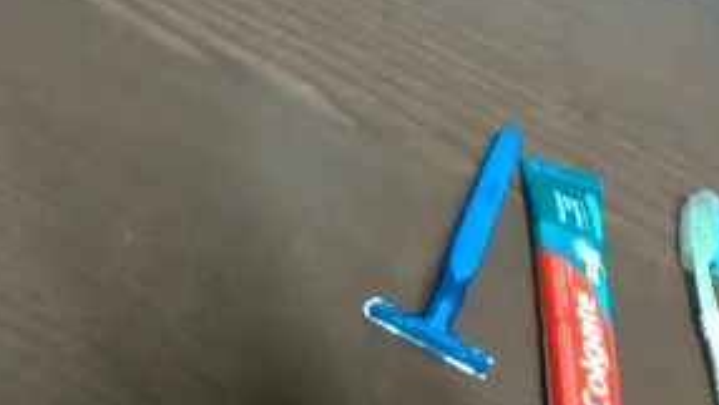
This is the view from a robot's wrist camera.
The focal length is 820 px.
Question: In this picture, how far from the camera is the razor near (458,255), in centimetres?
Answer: Its depth is about 28.5 centimetres.

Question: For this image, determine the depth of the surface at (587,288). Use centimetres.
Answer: It's roughly 27.9 centimetres from the lens.

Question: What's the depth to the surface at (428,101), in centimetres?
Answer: Estimated at 33.9 centimetres.

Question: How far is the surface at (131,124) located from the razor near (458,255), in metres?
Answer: Roughly 0.122 metres in a straight line.

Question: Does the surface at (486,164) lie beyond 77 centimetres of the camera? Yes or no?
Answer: no

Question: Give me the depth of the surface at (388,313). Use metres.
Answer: That's 0.263 metres.

